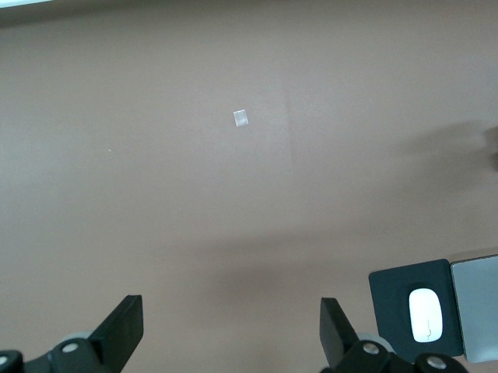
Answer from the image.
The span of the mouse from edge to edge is 62 millimeters.
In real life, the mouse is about 112 millimeters long.
